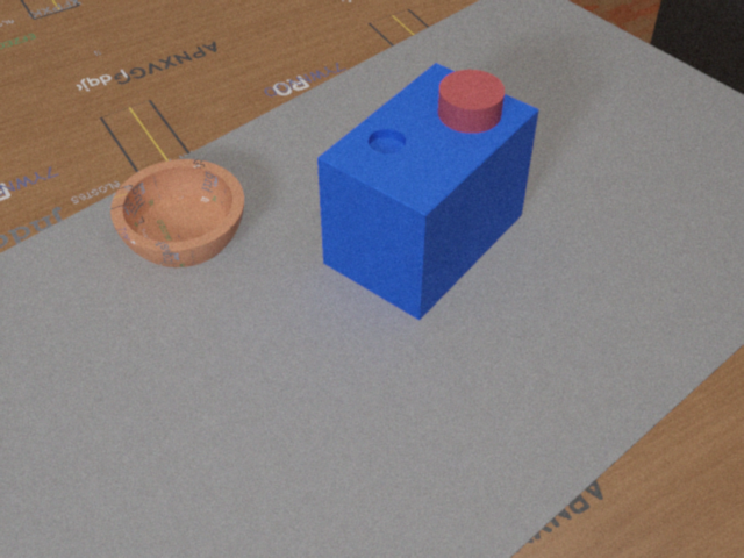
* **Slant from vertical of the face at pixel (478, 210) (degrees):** 0°
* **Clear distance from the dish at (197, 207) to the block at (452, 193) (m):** 0.04 meters
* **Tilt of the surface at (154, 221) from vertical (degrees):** 90°
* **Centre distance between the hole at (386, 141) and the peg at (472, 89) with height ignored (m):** 0.04 meters
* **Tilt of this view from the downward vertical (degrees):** 42°
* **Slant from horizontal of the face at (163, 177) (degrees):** 79°
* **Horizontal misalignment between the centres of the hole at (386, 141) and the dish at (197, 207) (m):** 0.09 meters
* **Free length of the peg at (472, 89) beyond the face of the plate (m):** 0.01 meters
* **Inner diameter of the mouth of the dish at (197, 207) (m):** 0.05 meters
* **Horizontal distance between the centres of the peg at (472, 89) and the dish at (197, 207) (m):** 0.12 meters
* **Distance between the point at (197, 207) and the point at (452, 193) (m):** 0.13 meters
